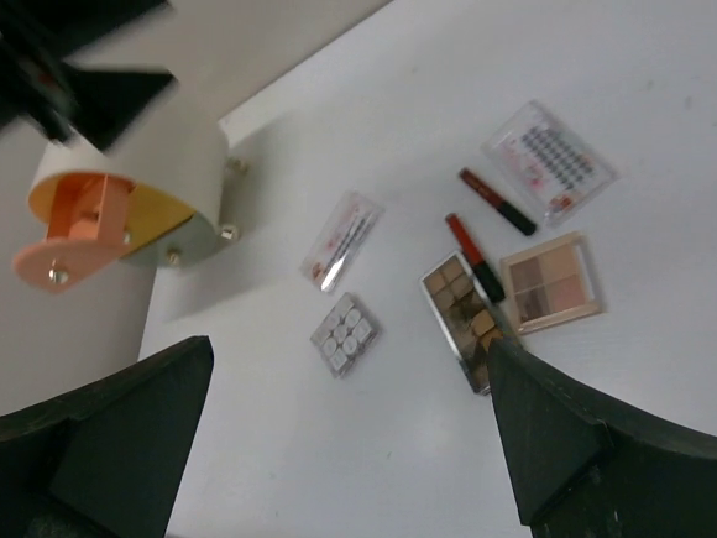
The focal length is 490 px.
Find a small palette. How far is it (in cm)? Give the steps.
Pixel: (550, 282)
Endpoints: (507, 295), (587, 272)
Apparent size = sqrt((587 - 507)^2 + (295 - 272)^2) = 83 px
Actual size: about 6.5 cm
Depth = focal length * actual size / apparent size = 490 * 6.5 / 83 = 38.4 cm
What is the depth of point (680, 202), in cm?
34.7
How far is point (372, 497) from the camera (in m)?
0.45
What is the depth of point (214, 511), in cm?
58.7
